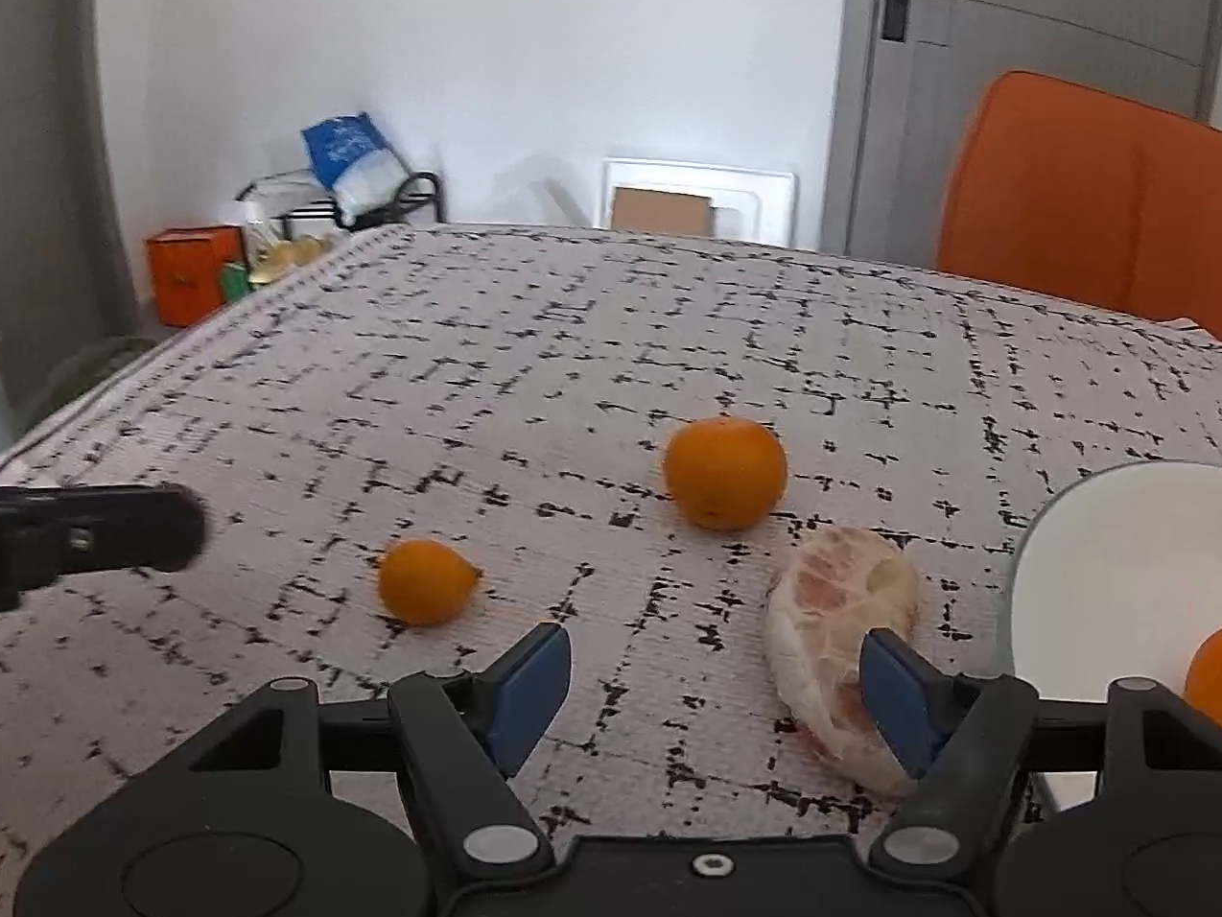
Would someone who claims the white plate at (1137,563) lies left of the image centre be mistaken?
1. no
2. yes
2
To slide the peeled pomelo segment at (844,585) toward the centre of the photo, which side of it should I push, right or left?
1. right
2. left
1
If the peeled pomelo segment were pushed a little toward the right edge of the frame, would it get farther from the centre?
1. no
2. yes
2
